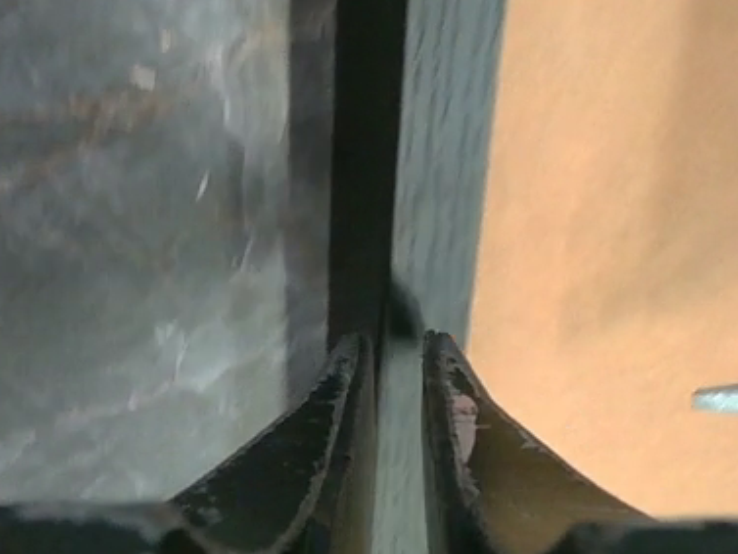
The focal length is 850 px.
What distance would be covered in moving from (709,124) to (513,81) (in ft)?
0.168

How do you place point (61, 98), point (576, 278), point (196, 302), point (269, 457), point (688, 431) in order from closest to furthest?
point (269, 457) → point (61, 98) → point (196, 302) → point (576, 278) → point (688, 431)

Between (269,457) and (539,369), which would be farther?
(539,369)

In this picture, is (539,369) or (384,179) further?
(539,369)

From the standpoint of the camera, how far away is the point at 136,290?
15.5 cm

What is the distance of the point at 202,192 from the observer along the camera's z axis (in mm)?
151

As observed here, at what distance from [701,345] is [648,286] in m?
0.030

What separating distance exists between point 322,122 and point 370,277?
3.0cm

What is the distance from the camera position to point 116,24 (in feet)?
0.432

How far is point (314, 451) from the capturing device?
9.2 centimetres

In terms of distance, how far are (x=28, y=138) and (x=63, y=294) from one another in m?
0.029

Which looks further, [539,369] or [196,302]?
[539,369]

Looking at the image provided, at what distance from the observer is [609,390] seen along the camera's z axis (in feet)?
0.671

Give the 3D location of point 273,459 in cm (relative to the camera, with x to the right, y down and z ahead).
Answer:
(-1.0, 1.9, 9.0)

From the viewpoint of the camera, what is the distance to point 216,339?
0.548 feet

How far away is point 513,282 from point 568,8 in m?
0.056

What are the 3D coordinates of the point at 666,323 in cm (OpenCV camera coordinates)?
(7.1, 1.1, 20.0)

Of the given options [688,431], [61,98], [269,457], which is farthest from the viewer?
[688,431]

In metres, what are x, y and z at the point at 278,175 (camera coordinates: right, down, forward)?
(-0.016, -0.019, 0.155)

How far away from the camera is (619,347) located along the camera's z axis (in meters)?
0.198

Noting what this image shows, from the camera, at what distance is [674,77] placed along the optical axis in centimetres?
16.6

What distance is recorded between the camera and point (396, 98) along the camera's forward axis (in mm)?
133

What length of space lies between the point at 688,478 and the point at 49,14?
20.1 cm
